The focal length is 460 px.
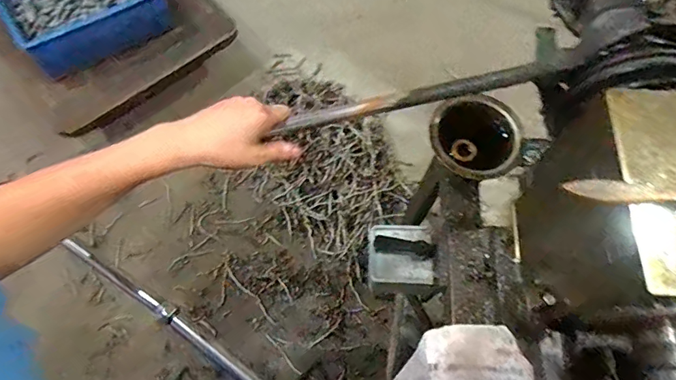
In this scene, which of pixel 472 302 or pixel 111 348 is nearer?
pixel 472 302

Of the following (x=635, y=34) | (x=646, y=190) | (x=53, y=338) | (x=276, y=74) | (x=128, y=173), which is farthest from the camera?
(x=276, y=74)

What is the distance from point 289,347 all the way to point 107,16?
103.5 cm

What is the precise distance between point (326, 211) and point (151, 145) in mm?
960

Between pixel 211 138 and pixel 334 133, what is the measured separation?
0.96 m

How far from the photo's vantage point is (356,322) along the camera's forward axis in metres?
1.28

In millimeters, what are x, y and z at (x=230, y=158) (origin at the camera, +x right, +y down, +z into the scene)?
(-103, -30, 435)

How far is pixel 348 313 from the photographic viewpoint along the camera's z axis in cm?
128.9

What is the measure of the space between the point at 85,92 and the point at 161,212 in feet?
1.44

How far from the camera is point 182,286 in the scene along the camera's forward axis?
1.31 meters

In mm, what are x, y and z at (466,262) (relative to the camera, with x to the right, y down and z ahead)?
(179, 101, 633)

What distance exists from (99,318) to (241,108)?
3.546 feet

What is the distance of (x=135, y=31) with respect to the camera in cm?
129.5

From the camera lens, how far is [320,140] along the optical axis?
1350mm

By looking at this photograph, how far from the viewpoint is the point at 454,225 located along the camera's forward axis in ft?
2.16

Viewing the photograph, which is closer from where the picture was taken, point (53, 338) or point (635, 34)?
point (635, 34)

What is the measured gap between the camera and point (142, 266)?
1352 millimetres

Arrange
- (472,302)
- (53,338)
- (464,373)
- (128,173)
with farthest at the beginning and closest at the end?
(53,338)
(472,302)
(464,373)
(128,173)

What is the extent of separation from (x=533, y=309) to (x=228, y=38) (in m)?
1.23

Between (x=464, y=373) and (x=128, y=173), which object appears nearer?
(x=128, y=173)

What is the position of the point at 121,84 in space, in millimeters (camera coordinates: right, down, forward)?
(-631, -307, 1327)

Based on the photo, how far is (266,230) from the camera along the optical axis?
1.37 metres

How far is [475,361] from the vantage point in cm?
56.0
